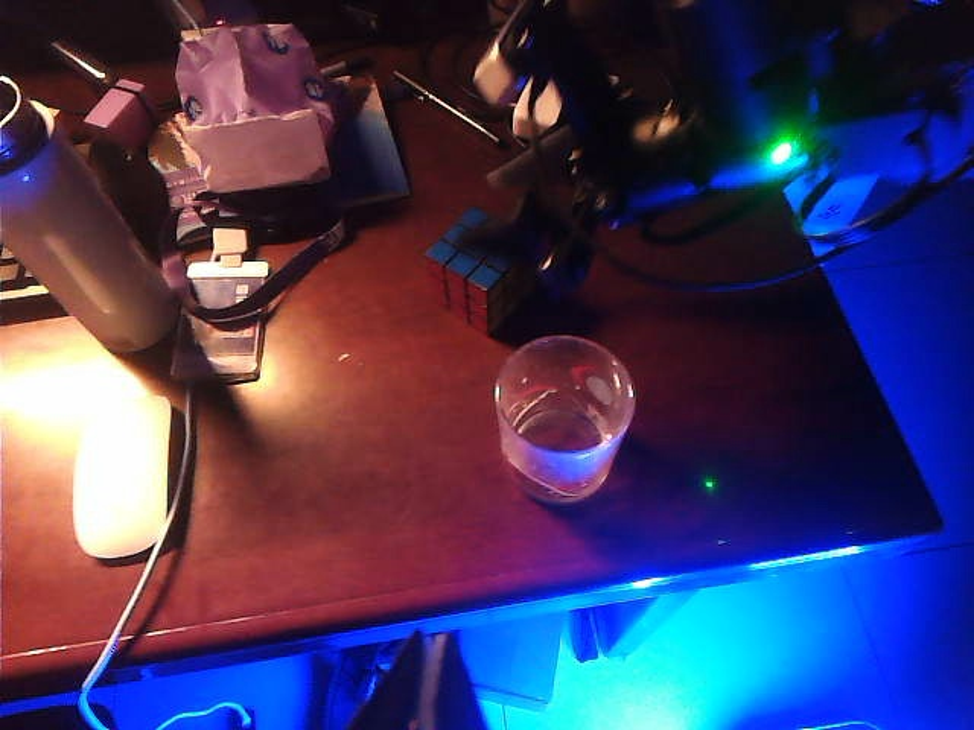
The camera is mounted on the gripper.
Camera's view: is leftward or rightward the way to push the cup so it ends up touching the white mouse?
Answer: leftward
If every pixel's x is replaced by image width minus x, does the cup then sit to the left or right of the white mouse?
Answer: left
